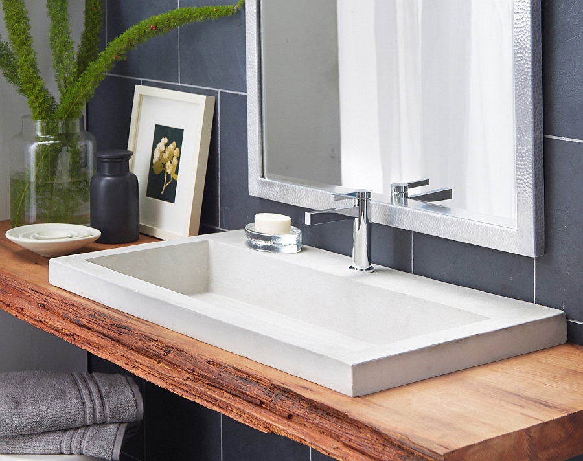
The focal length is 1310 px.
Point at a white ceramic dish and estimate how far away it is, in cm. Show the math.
Pixel: (53, 237)
Edges: (6, 237), (100, 236)
Size in the image = √((100 - 6)² + (237 - 236)²) = 94 px
True size ≈ 20.0 cm
Depth = focal length × true size / size in the image = 1310 × 20.0 / 94 = 278.7 cm
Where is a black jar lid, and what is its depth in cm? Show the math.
Pixel: (114, 155)
Edges: (95, 156), (133, 154)
Size in the image = √((133 - 95)² + (156 - 154)²) = 38 px
True size ≈ 8.2 cm
Depth = focal length × true size / size in the image = 1310 × 8.2 / 38 = 282.7 cm
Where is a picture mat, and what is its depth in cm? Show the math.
Pixel: (188, 160)
Edges: (166, 230), (168, 100)
Size in the image = √((168 - 166)² + (230 - 100)²) = 130 px
True size ≈ 29.4 cm
Depth = focal length × true size / size in the image = 1310 × 29.4 / 130 = 296.3 cm
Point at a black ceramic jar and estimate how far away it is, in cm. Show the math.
Pixel: (115, 198)
Edges: (112, 150), (118, 243)
Size in the image = √((118 - 112)² + (243 - 150)²) = 93 px
True size ≈ 20.4 cm
Depth = focal length × true size / size in the image = 1310 × 20.4 / 93 = 287.4 cm
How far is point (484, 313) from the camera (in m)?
2.248
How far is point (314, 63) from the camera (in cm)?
259.5
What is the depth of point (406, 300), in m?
2.353
